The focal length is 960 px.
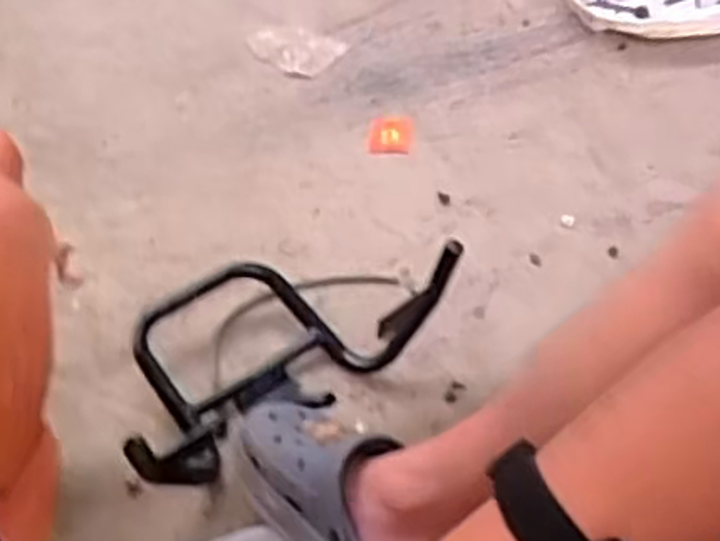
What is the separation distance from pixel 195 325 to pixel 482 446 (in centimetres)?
41.3

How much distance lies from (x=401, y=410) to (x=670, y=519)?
556 mm

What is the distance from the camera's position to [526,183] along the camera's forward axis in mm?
1109

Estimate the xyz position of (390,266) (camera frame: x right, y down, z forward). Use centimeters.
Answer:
(3.2, -0.4, 101.8)

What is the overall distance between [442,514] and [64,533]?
0.338 m

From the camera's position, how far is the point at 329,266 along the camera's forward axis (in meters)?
1.016

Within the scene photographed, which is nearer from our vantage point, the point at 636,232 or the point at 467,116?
the point at 636,232

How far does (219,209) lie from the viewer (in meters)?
1.083

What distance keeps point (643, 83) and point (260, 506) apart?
2.630ft

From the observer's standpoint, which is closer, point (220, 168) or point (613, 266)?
point (613, 266)

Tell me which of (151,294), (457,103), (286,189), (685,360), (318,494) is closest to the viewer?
(685,360)

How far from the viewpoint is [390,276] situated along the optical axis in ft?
3.310

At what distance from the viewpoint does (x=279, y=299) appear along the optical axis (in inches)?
38.14

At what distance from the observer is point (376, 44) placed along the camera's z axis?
133.3 cm

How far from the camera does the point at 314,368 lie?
2.990 feet

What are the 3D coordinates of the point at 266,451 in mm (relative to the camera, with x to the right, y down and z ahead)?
(-75, 145, 769)

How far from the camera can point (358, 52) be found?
1.310 metres

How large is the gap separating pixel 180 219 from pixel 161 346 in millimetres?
194

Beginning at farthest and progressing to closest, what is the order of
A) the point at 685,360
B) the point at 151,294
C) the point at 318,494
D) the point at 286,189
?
the point at 286,189 → the point at 151,294 → the point at 318,494 → the point at 685,360

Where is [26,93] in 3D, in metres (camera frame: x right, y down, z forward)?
(-0.451, -0.239, 1.292)

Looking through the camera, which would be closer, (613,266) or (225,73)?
(613,266)

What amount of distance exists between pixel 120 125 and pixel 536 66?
55.4 centimetres

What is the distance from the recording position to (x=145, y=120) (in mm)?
1217
